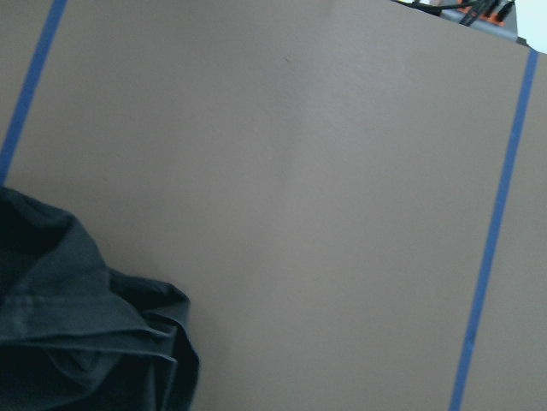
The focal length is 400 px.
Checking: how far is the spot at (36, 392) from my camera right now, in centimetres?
27.6 centimetres
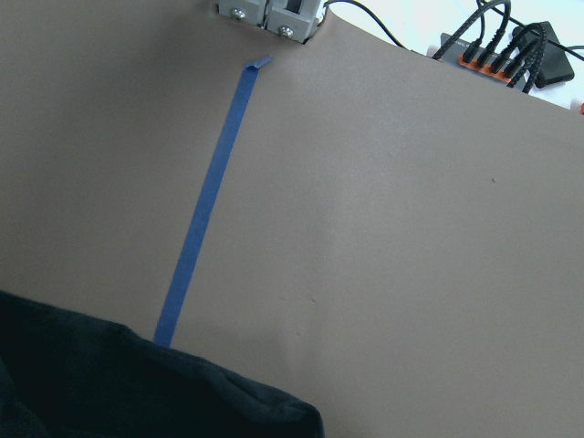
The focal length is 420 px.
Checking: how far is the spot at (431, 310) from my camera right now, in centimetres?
26.9 centimetres
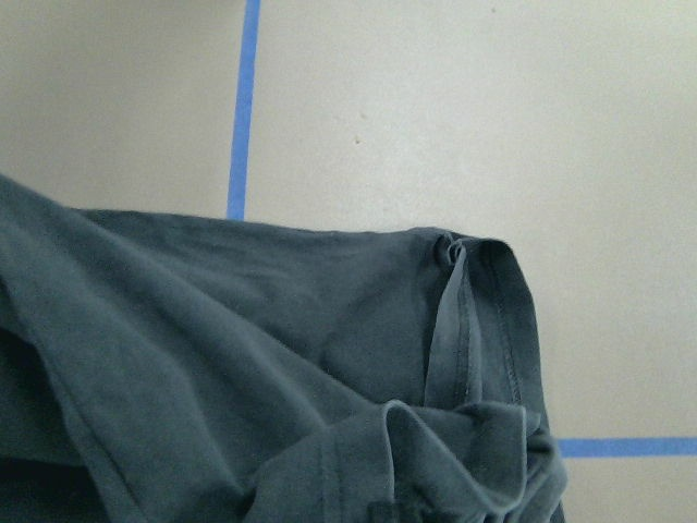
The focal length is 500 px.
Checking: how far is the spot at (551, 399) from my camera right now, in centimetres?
28.4 centimetres
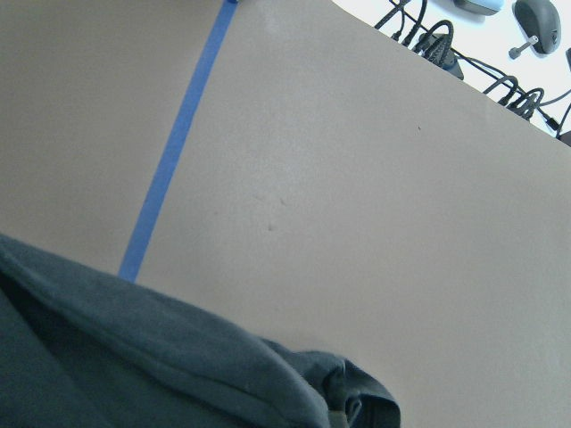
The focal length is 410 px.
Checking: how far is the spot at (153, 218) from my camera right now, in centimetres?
23.4 centimetres
